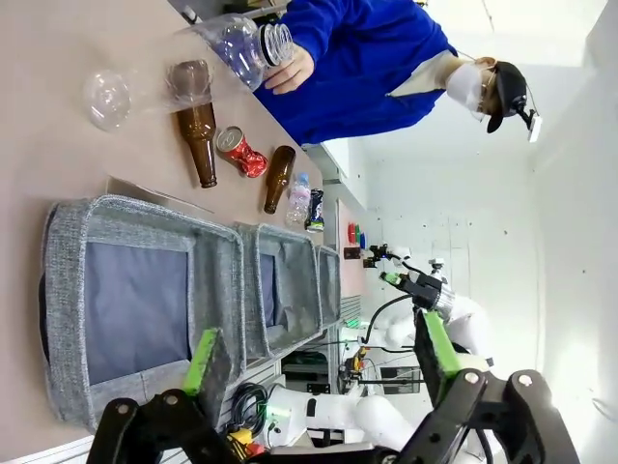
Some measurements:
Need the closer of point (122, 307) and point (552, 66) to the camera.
I'd say point (122, 307).

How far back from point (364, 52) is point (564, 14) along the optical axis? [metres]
It's 0.47 meters deeper.

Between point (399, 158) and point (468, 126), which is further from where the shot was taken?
point (399, 158)

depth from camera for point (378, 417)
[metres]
0.85 meters.

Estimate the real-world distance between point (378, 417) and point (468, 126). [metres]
About 2.62 meters apart.

